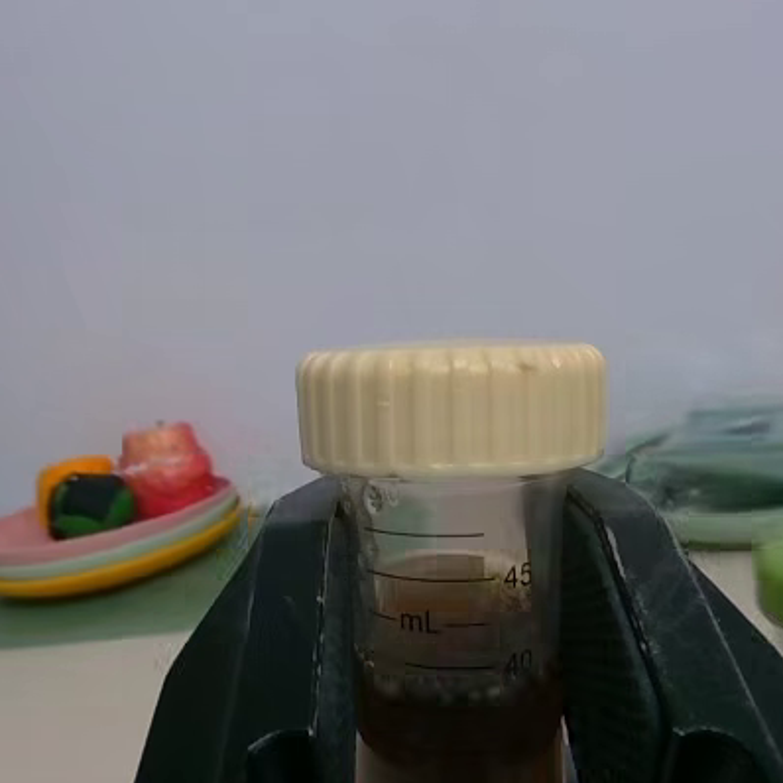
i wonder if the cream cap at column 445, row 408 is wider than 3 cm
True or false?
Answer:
false
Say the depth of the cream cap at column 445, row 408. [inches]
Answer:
The z-distance from the camera to the cream cap at column 445, row 408 is 3.0 in.
